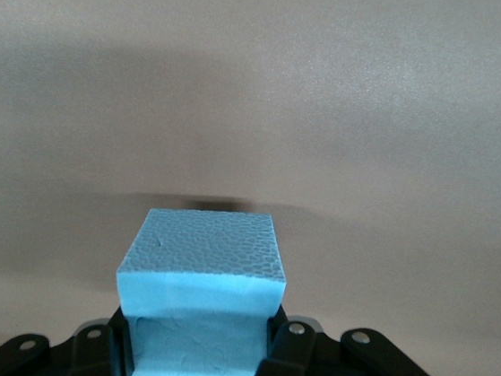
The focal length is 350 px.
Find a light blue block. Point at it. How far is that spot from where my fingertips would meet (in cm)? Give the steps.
Where the fingertips would meet: at (203, 297), depth ≈ 16.4 cm
Light blue block: at (201, 281), depth ≈ 11.8 cm
Ahead = object depth − fingertip depth = 11.8 − 16.4 = -4.6 cm
Right of the fingertips ≈ 0.2 cm
Down from the fingertips ≈ -2.2 cm
Straight-line distance = √(ahead² + right² + down²) = √((-4.6)² + 0.2² + (-2.2)²) = 5.1 cm
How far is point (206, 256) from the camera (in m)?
0.128
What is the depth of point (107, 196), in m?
0.197
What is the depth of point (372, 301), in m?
0.217
